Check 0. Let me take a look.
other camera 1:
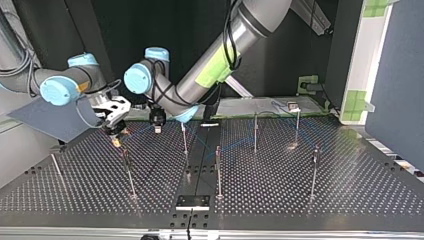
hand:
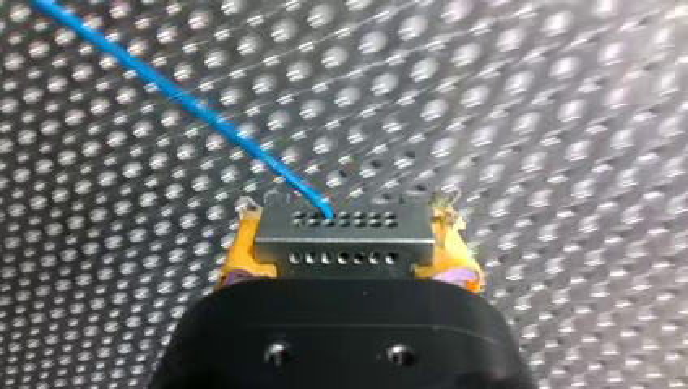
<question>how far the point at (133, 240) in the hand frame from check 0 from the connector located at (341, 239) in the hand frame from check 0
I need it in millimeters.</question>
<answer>237</answer>
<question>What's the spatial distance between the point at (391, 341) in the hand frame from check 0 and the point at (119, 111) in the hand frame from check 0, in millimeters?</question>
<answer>253</answer>
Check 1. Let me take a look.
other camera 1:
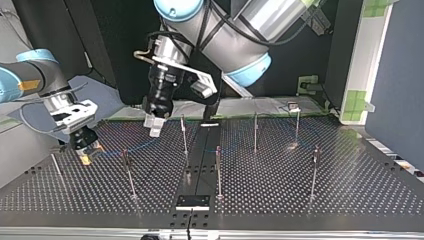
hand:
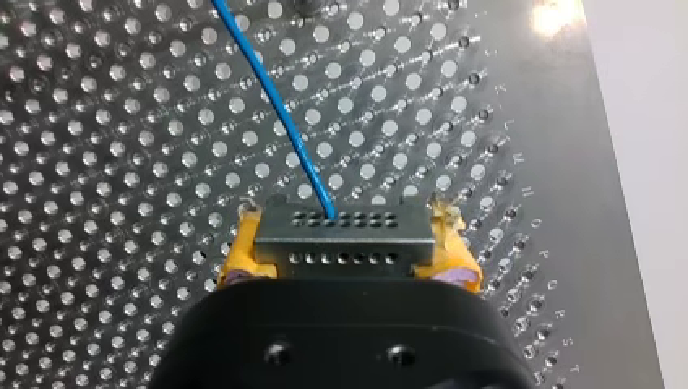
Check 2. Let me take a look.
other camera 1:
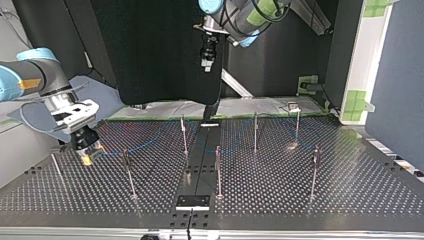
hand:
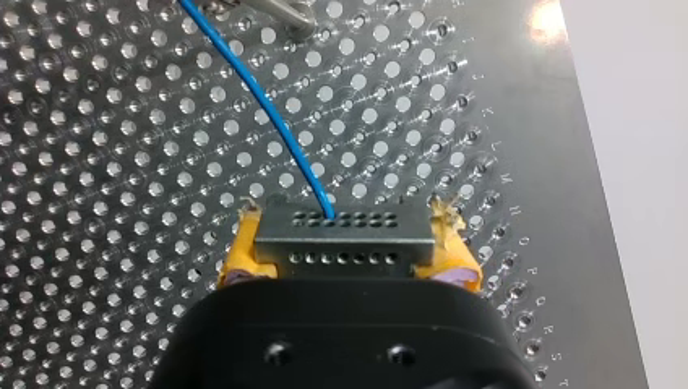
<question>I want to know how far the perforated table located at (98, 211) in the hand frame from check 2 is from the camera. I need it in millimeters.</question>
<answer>313</answer>
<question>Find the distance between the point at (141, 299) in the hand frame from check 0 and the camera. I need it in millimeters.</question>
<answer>338</answer>
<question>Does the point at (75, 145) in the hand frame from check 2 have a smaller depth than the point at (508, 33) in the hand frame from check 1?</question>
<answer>No.</answer>
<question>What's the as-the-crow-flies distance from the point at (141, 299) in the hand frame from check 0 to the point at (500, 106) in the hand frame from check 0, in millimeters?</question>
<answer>264</answer>
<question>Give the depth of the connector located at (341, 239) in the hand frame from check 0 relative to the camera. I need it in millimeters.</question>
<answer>124</answer>
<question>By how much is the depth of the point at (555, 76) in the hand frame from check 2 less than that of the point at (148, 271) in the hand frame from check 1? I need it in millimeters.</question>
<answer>56</answer>
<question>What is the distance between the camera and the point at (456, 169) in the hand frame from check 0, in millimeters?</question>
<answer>251</answer>
